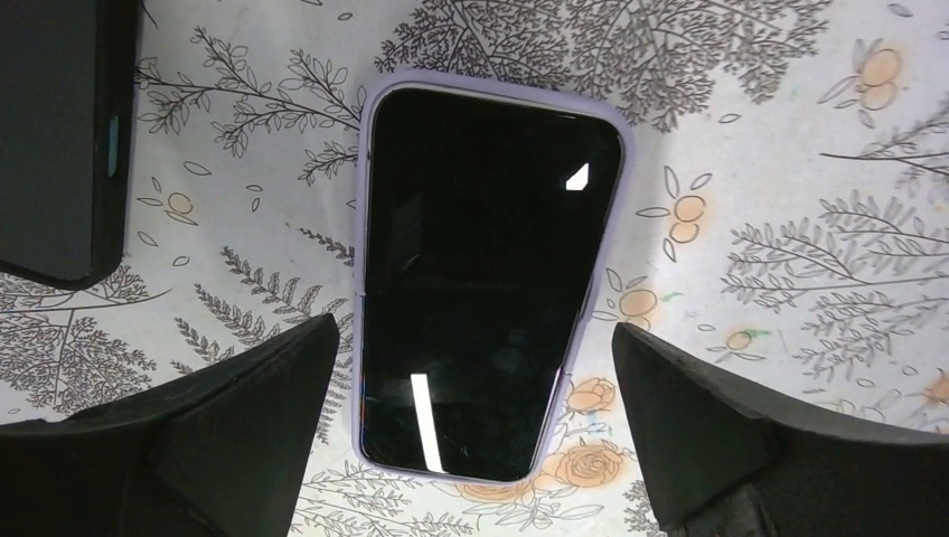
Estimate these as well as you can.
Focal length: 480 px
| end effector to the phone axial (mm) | 14 |
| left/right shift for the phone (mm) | right 4 |
